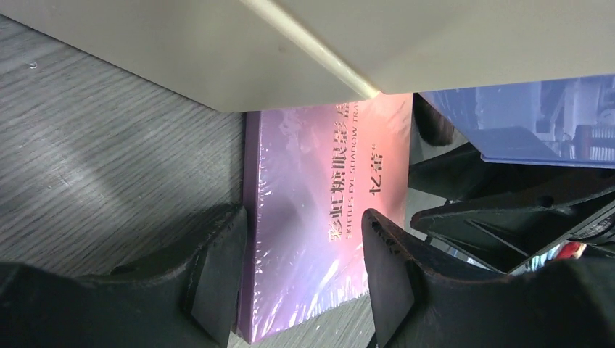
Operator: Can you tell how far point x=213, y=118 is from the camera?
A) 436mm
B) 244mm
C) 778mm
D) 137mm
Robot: D
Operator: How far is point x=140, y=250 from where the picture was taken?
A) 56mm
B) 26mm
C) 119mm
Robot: C
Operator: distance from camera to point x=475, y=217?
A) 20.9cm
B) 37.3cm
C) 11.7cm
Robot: A
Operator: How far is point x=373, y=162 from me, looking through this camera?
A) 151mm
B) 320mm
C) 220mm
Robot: C
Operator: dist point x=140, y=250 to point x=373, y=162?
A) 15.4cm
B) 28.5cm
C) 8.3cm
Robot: A
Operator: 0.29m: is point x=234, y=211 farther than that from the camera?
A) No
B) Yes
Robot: A
